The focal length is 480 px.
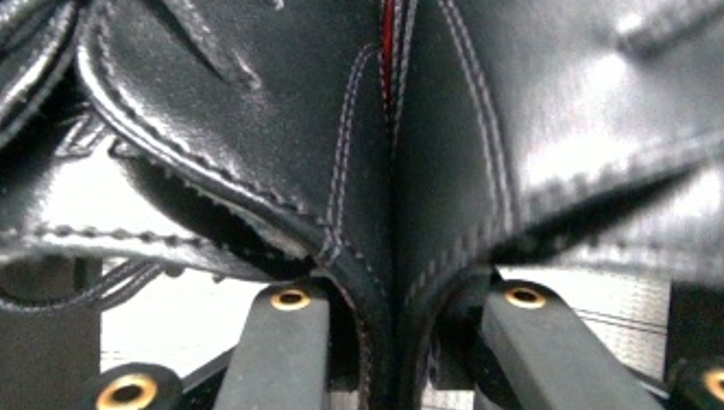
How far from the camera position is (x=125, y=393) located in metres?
0.060

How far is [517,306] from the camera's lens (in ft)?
0.247

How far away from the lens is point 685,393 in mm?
59

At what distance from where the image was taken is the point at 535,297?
7.8cm

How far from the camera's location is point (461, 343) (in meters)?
0.081

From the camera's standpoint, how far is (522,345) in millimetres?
66

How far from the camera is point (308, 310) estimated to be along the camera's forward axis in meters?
0.072

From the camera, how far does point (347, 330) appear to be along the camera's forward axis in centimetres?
8.1

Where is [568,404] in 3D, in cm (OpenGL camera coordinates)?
(2.3, -2.3, -5.5)

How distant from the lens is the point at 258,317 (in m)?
0.070
